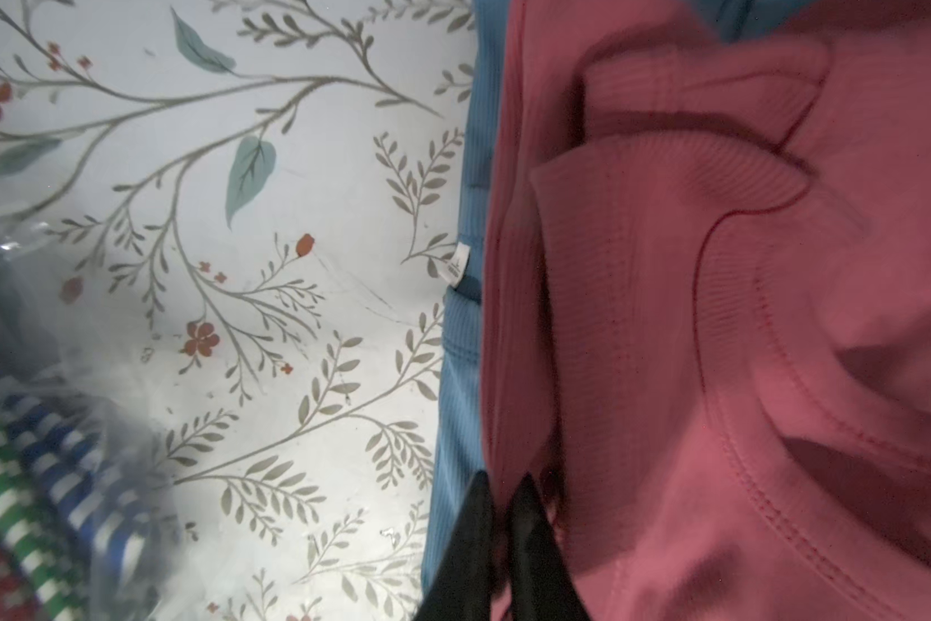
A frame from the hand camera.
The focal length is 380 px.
how much left or right till im lined up with the blue garment at (461, 356)
left 1.7 cm
vertical gripper-frame offset to the blue garment at (461, 356)?
up 0.3 cm
